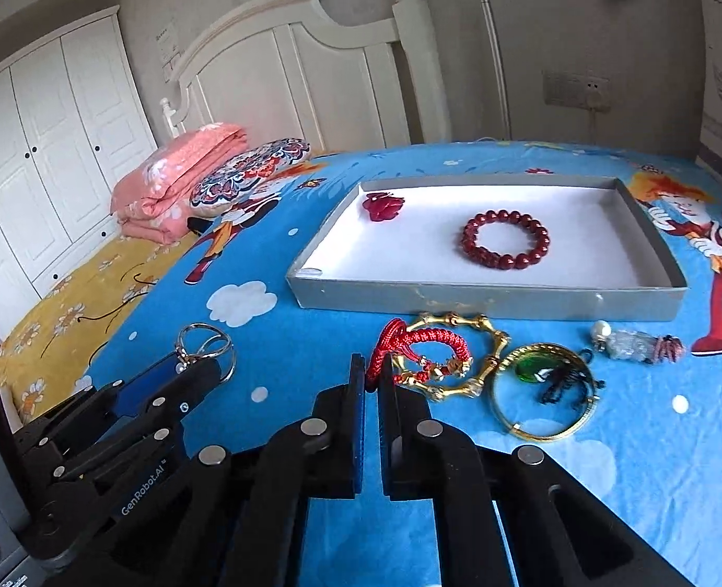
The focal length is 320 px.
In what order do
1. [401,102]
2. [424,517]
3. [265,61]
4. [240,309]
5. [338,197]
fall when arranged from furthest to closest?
[265,61]
[401,102]
[338,197]
[240,309]
[424,517]

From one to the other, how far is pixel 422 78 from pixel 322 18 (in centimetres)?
37.3

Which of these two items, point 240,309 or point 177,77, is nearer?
point 240,309

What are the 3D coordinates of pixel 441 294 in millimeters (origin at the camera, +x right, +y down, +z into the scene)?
(50, 0, 197)

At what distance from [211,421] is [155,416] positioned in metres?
0.097

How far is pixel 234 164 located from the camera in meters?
0.851

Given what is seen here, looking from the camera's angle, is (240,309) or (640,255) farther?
(240,309)

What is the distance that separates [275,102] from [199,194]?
50.0cm

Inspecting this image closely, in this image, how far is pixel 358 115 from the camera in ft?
2.847

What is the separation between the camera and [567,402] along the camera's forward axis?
0.465 feet

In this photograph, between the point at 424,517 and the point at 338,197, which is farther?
the point at 338,197

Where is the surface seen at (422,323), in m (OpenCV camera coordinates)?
(0.040, 0.020, 0.207)

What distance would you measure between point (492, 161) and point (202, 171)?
1026mm

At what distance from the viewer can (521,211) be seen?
0.274 m

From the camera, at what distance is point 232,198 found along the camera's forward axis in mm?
723

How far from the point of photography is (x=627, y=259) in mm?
196

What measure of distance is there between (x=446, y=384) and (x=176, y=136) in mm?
1942

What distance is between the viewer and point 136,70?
1.350 meters

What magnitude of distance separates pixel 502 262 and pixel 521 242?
4.2 cm

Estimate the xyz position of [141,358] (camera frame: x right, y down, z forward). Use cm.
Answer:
(-22.1, 6.6, 26.5)

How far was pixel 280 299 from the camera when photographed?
0.275 m

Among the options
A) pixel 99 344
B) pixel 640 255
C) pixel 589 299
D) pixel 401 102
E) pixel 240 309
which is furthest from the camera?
pixel 401 102

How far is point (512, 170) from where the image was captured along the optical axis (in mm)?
363
